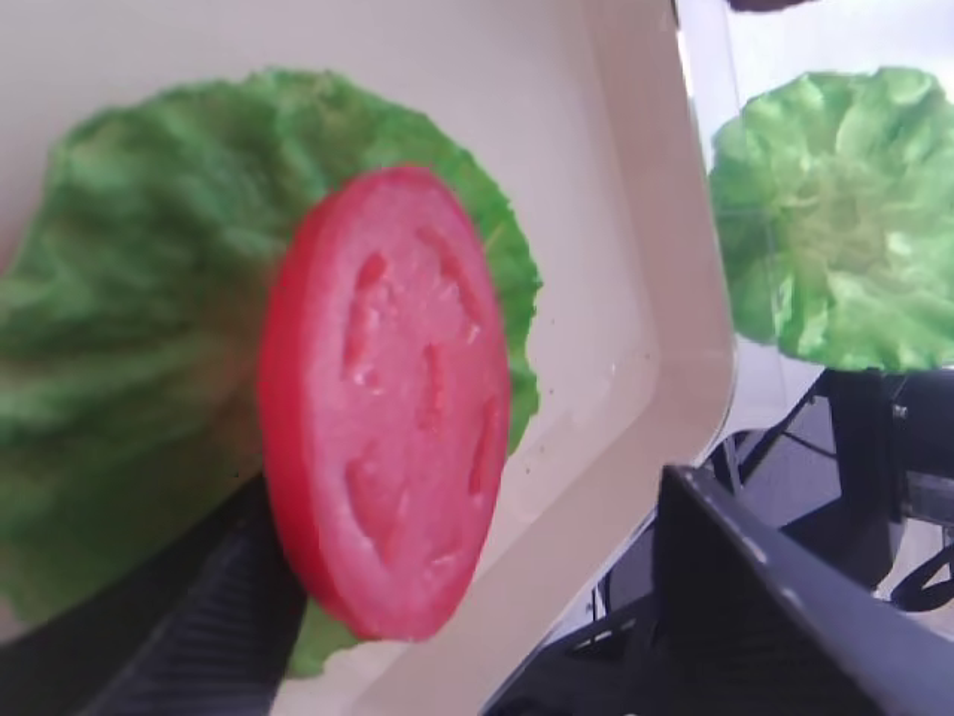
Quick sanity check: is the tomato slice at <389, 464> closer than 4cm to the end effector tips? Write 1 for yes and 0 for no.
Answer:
1
